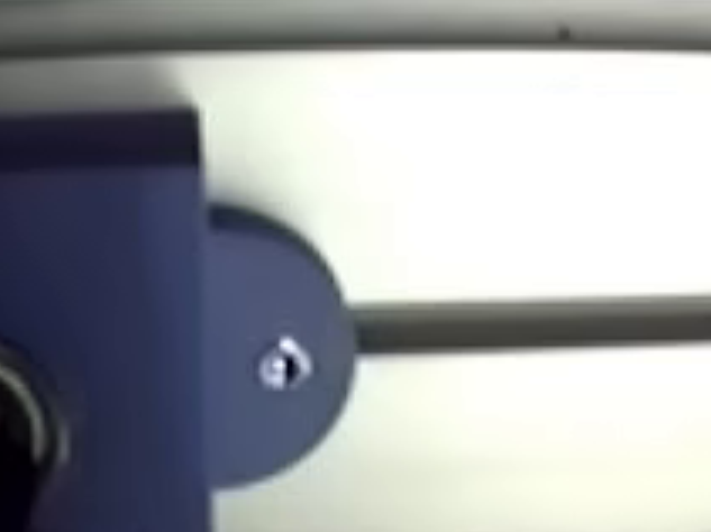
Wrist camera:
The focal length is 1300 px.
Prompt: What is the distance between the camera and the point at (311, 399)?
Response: 19.6 cm

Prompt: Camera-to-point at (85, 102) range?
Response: 18.2 cm

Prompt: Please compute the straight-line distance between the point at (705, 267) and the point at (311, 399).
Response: 6.8 cm

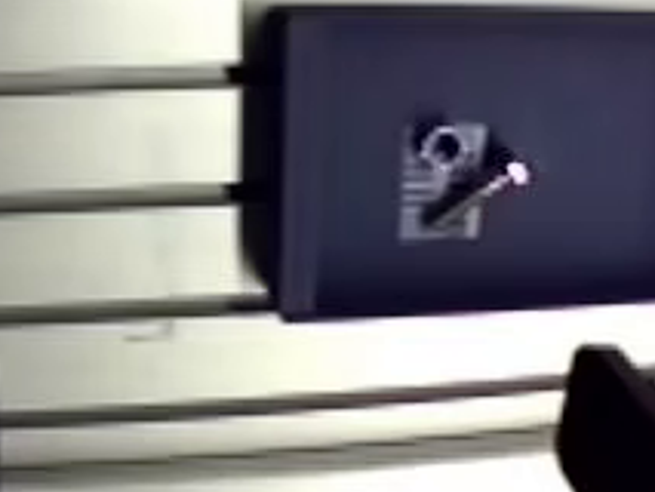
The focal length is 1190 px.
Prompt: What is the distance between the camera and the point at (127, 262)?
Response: 48.8 cm

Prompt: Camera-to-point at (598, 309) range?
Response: 54.2 cm

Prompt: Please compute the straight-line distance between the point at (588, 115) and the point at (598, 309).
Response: 9.2 cm

